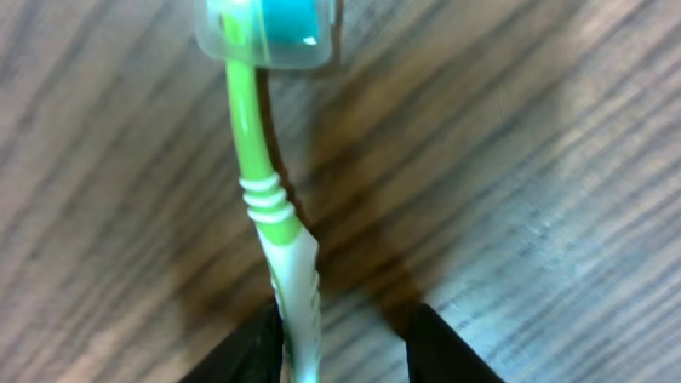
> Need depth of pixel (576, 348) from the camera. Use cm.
About 10.0 centimetres.
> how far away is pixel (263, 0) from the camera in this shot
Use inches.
About 2.9 inches.
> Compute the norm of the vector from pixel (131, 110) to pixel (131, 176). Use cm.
About 1.5 centimetres.
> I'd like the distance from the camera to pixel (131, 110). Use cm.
About 8.5 centimetres.
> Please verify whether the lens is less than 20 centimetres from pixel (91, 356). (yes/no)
Yes.
